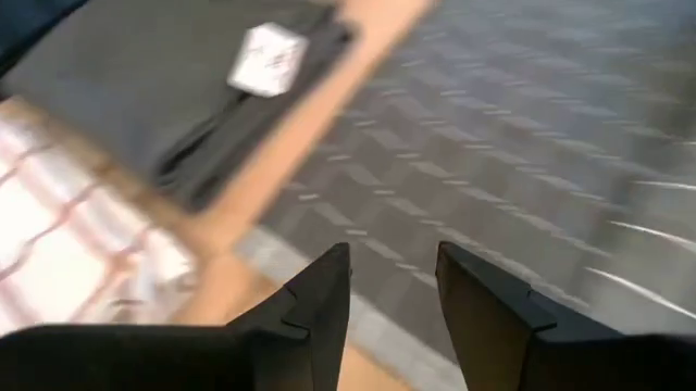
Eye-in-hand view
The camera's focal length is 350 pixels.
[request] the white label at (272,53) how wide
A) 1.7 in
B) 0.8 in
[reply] A
